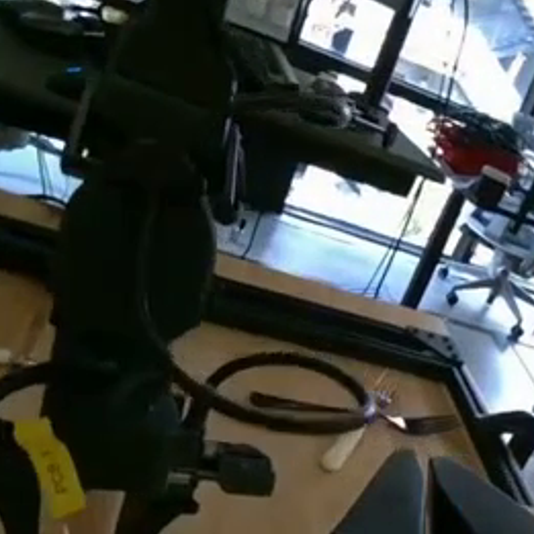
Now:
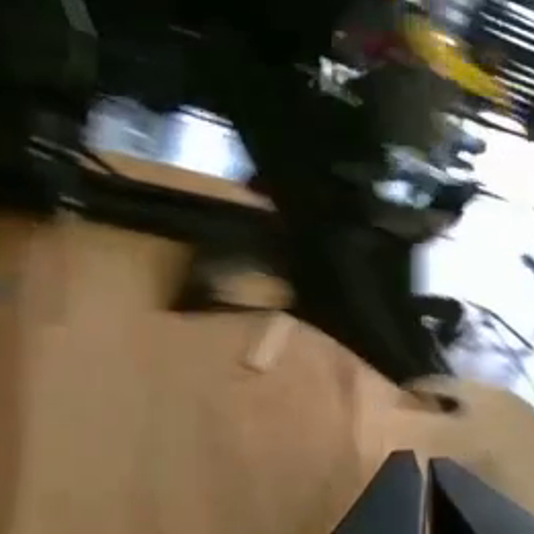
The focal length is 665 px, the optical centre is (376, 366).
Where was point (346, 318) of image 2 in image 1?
moved
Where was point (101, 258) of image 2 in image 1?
[194, 352]
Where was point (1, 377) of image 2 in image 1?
hidden
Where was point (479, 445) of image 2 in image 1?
out of view
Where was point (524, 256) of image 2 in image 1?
out of view
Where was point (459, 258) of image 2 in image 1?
out of view
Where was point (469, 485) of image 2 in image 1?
on the gripper
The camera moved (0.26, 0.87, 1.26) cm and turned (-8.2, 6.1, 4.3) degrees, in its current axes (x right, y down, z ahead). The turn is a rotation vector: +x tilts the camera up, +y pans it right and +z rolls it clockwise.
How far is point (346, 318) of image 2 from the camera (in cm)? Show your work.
In image 1: it moved, so can't triangulate
Depth by eye ≈ 31.8 cm
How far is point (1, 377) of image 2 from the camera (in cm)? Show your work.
In image 1: hidden, so can't triangulate
Depth by eye ≈ 42.0 cm
